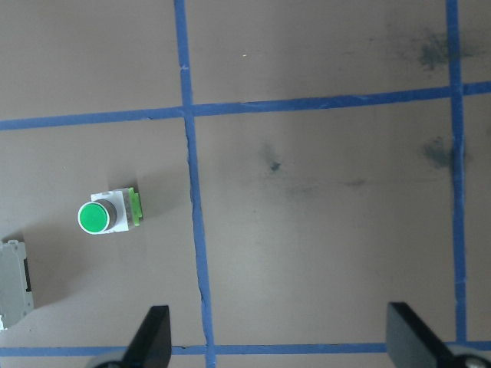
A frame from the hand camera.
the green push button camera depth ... 11.5 in.
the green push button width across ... 1.0 in.
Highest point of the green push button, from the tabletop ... 2.4 in.
